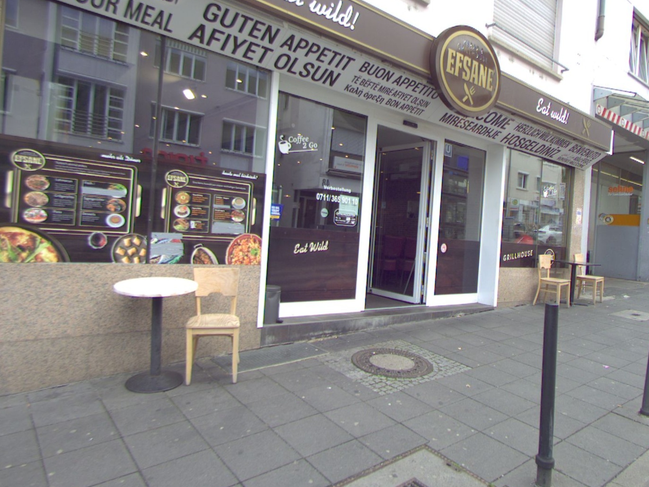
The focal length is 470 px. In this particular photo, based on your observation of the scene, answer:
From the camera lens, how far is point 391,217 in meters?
12.3

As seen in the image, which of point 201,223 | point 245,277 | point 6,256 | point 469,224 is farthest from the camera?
point 469,224

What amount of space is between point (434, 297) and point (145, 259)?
4.10 m

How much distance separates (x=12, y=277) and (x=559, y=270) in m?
8.06

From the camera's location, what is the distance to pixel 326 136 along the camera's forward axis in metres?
8.55

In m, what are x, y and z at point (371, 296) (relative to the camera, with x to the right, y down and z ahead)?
(0.71, 0.76, 6.94)

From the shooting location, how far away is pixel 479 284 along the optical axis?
23.6 ft

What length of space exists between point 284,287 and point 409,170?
24.6 feet

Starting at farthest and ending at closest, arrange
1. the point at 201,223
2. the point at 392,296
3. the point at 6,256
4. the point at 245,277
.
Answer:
the point at 392,296 → the point at 245,277 → the point at 201,223 → the point at 6,256

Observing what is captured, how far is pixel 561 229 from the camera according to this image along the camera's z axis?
28.6 ft

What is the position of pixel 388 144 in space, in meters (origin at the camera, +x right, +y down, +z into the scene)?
(1.22, -1.82, 8.79)

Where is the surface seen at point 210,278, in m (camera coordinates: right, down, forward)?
(-0.98, 0.29, 4.18)

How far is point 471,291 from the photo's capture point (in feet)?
23.6

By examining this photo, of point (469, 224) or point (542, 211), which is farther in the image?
point (542, 211)

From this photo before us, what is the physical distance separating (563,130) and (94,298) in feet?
22.3

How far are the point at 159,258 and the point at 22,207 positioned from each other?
3.36 ft

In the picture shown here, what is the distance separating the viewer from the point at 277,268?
5.10 metres

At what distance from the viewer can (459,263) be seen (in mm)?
6928

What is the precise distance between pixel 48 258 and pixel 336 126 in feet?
16.5

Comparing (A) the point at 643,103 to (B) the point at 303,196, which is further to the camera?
(B) the point at 303,196

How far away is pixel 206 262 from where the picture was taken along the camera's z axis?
436cm

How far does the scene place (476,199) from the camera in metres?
7.41

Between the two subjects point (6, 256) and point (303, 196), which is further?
point (303, 196)
